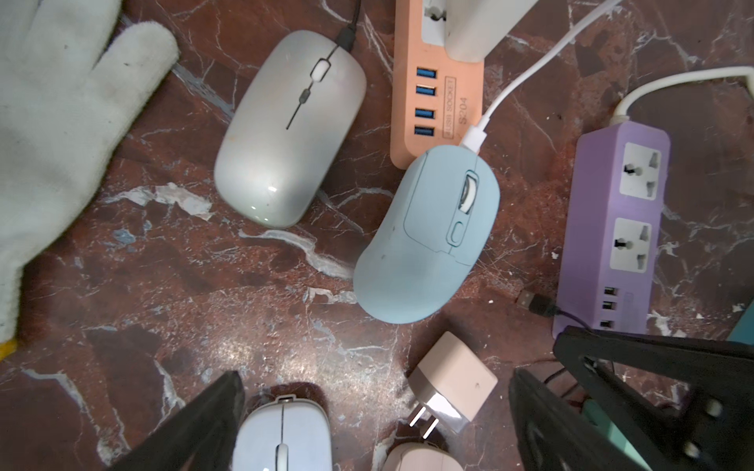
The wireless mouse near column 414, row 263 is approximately 0.055 metres in width.
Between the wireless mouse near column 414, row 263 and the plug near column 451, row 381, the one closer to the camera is the wireless mouse.
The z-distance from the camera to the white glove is 0.139 metres.
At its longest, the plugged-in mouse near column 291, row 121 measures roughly 0.108 metres.
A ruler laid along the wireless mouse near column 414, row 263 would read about 0.102 metres.
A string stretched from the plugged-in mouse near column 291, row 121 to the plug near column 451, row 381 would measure 0.173 metres.
